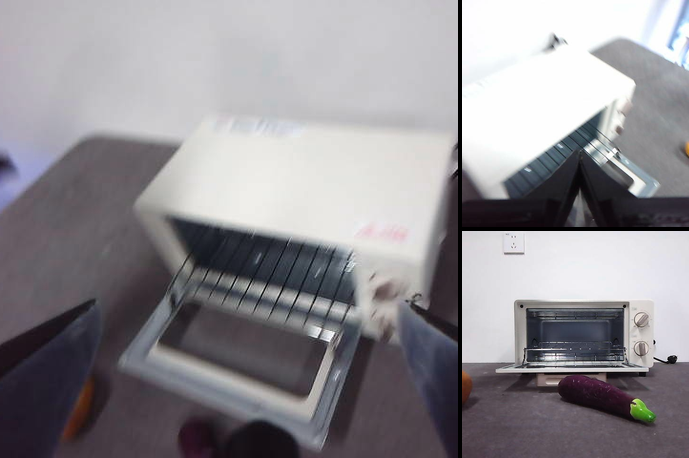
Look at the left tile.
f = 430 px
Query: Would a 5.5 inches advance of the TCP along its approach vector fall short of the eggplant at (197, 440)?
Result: Yes.
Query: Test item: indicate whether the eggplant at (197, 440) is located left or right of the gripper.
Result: Left.
